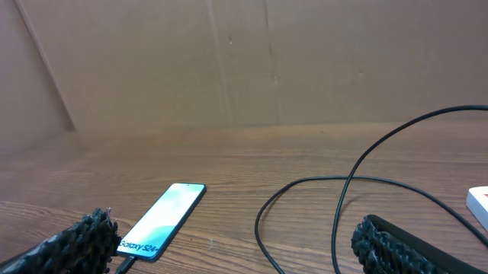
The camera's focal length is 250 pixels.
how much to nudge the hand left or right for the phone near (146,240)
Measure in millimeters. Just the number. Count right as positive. -135
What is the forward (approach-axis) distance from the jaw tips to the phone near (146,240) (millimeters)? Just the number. 182
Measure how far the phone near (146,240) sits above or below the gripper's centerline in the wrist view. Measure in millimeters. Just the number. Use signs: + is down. 208
